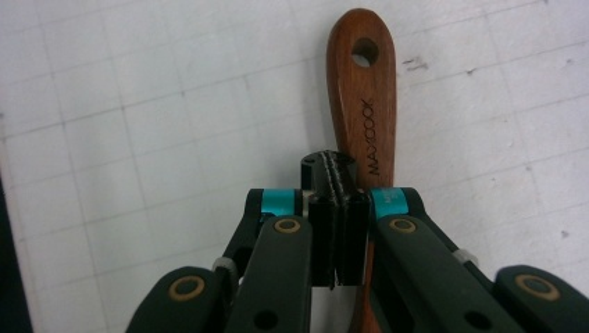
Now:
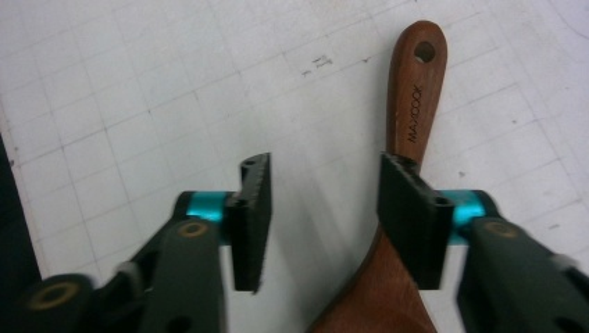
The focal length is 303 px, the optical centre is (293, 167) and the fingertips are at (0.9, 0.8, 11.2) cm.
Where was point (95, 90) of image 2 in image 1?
[113, 54]
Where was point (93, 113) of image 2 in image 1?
[109, 84]
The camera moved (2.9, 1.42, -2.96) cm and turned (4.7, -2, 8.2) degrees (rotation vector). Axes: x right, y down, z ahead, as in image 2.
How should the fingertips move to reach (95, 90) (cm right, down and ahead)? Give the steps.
Match in image 1: (113, 54)
Lens distortion: small
Corrected for the turn = (113, 54) rotated by (-4.7, 2, -8.2) degrees = (119, 108)
Parallax in x = 119 - 95 = 24 px
Pixels from centre = 119 - 293 = -174 px
Depth = (focal length · move right - pixels from centre · move ahead) / parallax = (303 · 2.9 - (-174) · (-2.96)) / 24 = (878.7 - 515.04) / 24 = 363.66 / 24 = 15.2 cm
Right of the camera ≈ -10.1 cm
Down from the camera ≈ -3.9 cm
From the fingertips = (right, down, depth) - fingertips = (-10.1, -3.9, 15.2) - (0.9, 0.8, 11.2) = (-11.0, -4.7, 4.0) cm
Would the fingertips close on that exact spot? no
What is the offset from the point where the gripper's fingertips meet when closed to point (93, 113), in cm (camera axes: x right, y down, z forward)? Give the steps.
Match in image 1: (109, 84)
Lens distortion: small
Corrected for the turn = (109, 84) rotated by (-4.7, 2, -8.2) degrees = (118, 137)
Parallax in x = 118 - 93 = 25 px
Pixels from centre = 118 - 293 = -175 px
Depth = (focal length · move right - pixels from centre · move ahead) / parallax = (303 · 2.9 - (-175) · (-2.96)) / 25 = (878.7 - 518) / 25 = 360.7 / 25 = 14.4 cm
Right of the camera = (x - centre x) · depth / focal length = (93 - 293) · 14.4 / 303 = -9.5 cm
Down from the camera = (y - centre y) · depth / focal length = (113 - 167) · 14.4 / 303 = -2.6 cm
From the fingertips = (right, down, depth) - fingertips = (-9.5, -2.6, 14.4) - (0.9, 0.8, 11.2) = (-10.4, -3.4, 3.2) cm
Would the fingertips close on that exact spot? no
